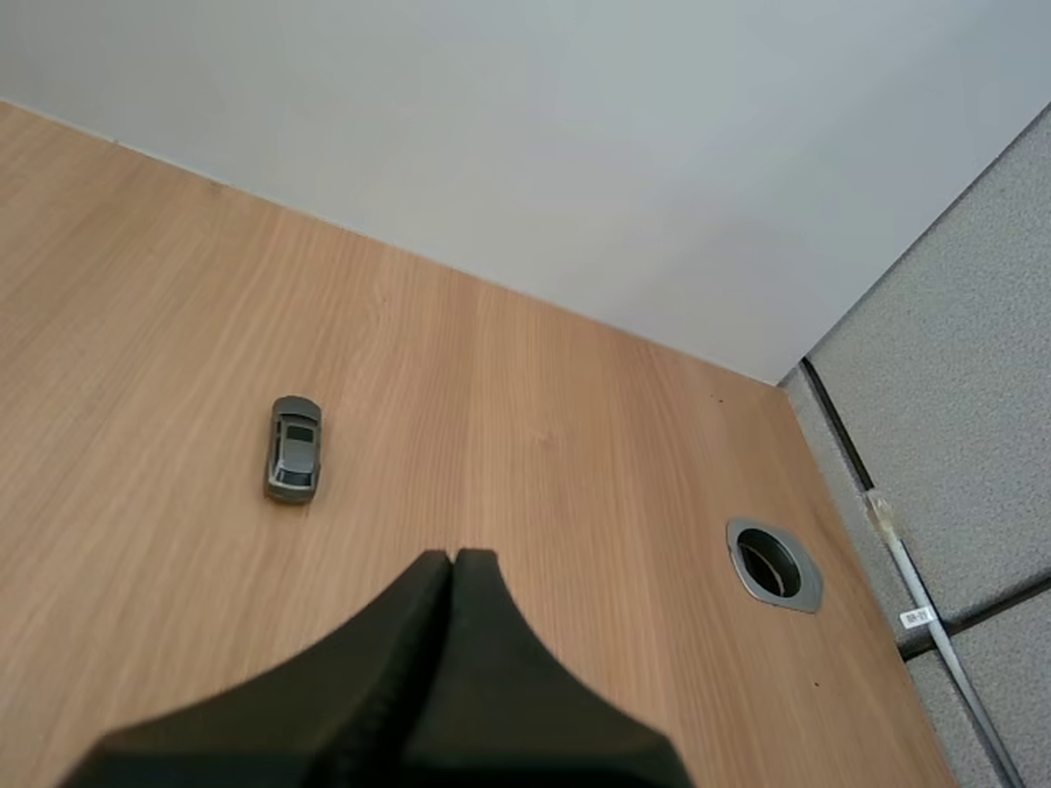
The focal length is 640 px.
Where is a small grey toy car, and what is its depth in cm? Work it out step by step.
Location: (293, 460)
Opposite edges: (270, 447), (319, 452)
Size in pixels = sqrt((319 - 270)**2 + (452 - 447)**2) = 49 px
True size ~ 2.5 cm
Depth = focal length * true size / size in pixels = 640 * 2.5 / 49 = 32.7 cm
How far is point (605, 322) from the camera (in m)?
0.588
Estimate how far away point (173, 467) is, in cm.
31.6
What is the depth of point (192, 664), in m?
0.263
